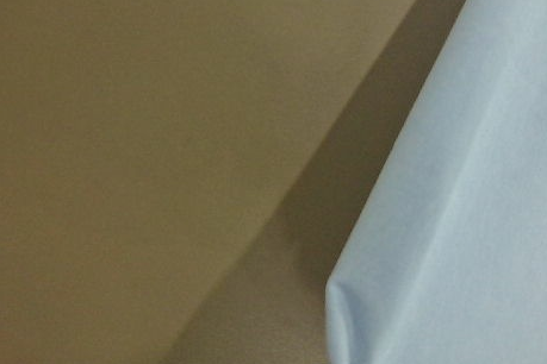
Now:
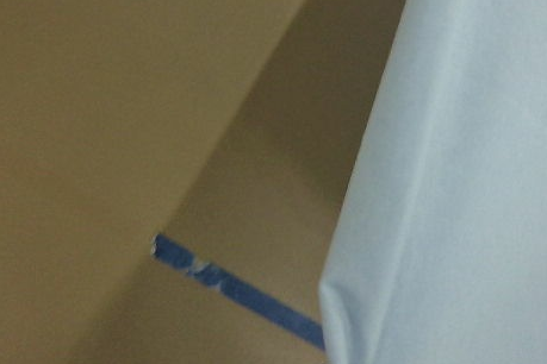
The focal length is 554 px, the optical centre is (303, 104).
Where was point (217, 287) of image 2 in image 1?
out of view
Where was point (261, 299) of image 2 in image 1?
out of view
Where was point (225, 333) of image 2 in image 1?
out of view
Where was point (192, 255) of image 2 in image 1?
out of view
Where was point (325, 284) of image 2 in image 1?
moved
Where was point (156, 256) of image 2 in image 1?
out of view
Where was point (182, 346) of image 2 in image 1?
out of view
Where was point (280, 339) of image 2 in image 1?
out of view
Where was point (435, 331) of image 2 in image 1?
out of view
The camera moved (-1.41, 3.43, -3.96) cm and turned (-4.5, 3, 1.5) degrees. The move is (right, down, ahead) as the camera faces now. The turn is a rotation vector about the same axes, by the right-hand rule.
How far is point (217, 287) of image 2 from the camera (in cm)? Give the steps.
In image 1: out of view, so can't triangulate
Depth by eye ≈ 24.2 cm
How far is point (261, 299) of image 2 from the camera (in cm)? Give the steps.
In image 1: out of view, so can't triangulate
Depth by eye ≈ 24.6 cm
